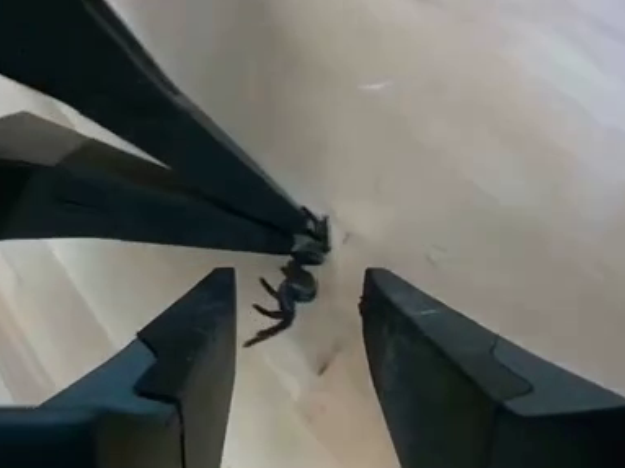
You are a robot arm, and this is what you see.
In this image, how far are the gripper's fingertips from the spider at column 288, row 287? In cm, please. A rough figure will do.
2 centimeters

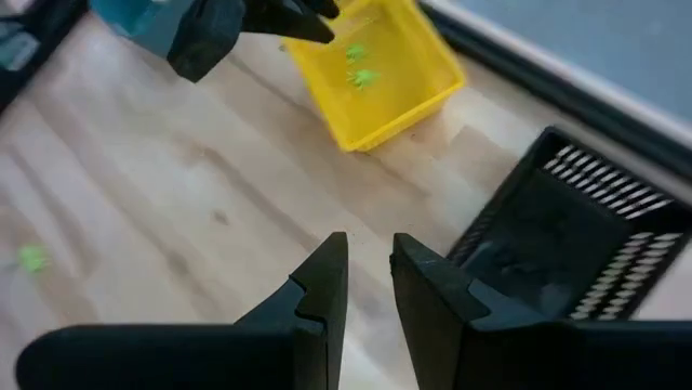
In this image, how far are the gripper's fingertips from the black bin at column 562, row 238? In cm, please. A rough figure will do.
24 centimeters

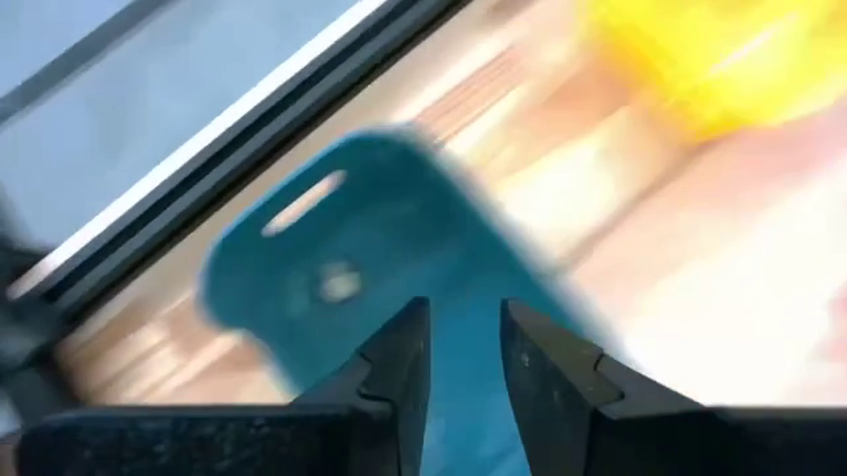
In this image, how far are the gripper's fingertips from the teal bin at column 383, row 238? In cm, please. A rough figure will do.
10 centimeters

